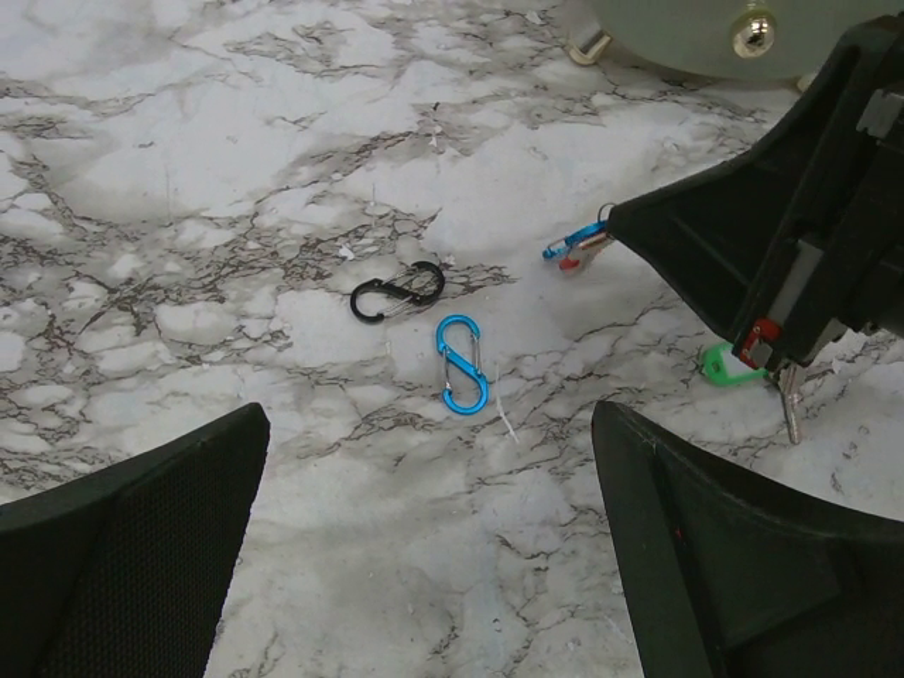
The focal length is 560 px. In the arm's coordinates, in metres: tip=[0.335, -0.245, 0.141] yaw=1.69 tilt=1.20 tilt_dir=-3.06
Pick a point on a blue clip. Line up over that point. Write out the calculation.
Blue clip: pixel (472, 367)
Going straight down, the gripper lands at: (412, 466)
Offset right in the image ≈ 0.029 m
Offset up in the image ≈ 0.048 m
Image right, in the arm's axes = (cos(yaw), sin(yaw)) = (cos(1.69), sin(1.69)) = (-0.119, 0.993)
Image up, in the arm's axes = (-sin(yaw), cos(yaw)) = (-0.993, -0.119)
Move = offset right × image right + offset up × image up = 0.029 × (-0.119, 0.993) + 0.048 × (-0.993, -0.119) = (-0.051, 0.023) m
Goal = tip + move = (0.335, -0.245) + (-0.051, 0.023) = (0.284, -0.222) m
Length of the move = √((-0.051)² + 0.023²) = 0.056 m
Already lined up (within 0.02 m)? 0.056 ≥ 0.02, so no
